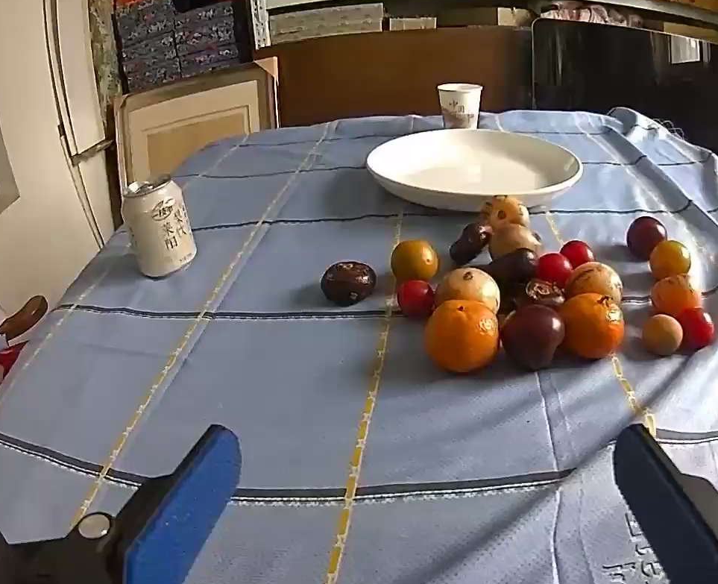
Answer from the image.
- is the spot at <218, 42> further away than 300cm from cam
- No.
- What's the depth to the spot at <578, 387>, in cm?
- About 25.0cm from the camera.
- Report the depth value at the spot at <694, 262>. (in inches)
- The depth is 13.8in.
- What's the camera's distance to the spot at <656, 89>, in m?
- Estimated at 1.230m.
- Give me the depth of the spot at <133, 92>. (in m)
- That's 1.577m.
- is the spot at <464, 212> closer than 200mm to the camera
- No.
